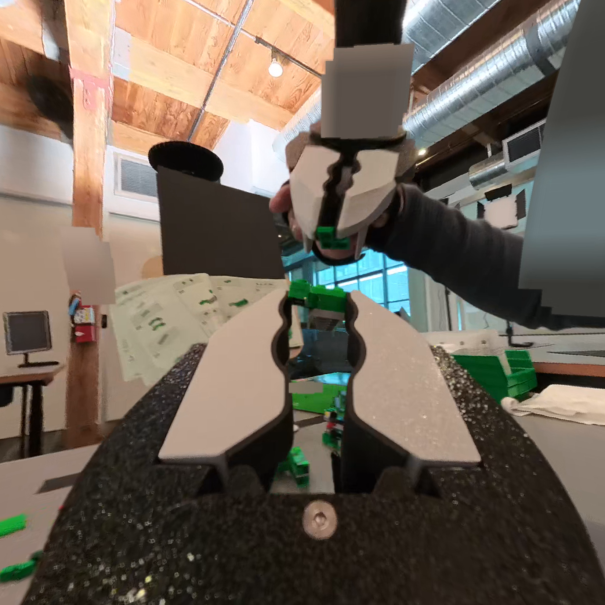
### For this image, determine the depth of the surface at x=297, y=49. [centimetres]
About 279.5 centimetres from the camera.

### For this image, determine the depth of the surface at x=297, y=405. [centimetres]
About 78.0 centimetres from the camera.

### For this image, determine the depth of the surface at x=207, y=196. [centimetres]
About 73.5 centimetres from the camera.

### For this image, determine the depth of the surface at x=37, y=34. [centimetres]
About 230.1 centimetres from the camera.

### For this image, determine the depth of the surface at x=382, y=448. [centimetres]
About 6.5 centimetres from the camera.

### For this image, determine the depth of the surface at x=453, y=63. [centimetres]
About 294.3 centimetres from the camera.

